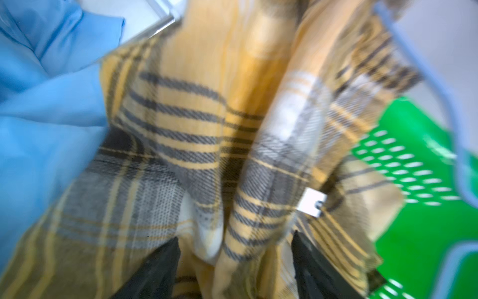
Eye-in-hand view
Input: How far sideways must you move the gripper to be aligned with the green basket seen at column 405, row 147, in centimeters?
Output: For the green basket seen at column 405, row 147: 11.8cm to the right.
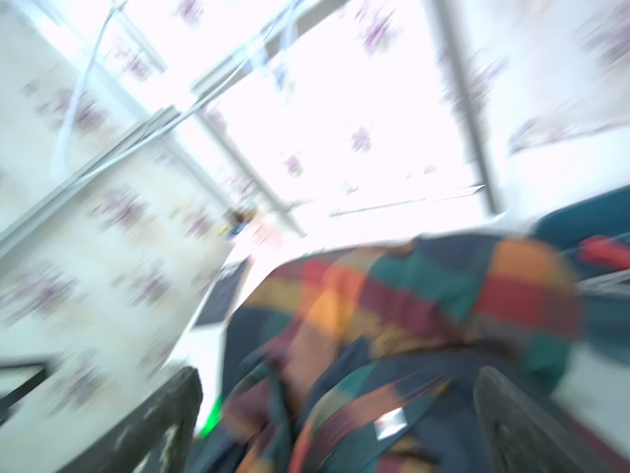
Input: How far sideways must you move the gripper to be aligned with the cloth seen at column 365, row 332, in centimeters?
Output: For the cloth seen at column 365, row 332: 2.8cm to the right.
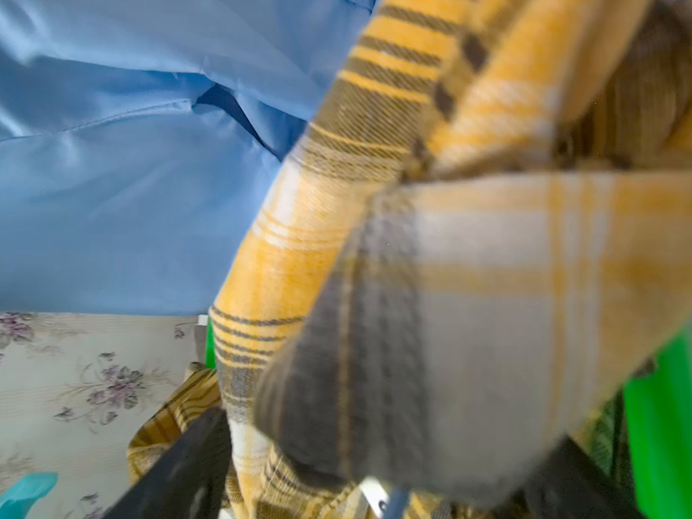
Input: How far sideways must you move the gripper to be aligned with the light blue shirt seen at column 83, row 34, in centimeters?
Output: For the light blue shirt seen at column 83, row 34: 14.2cm to the left.
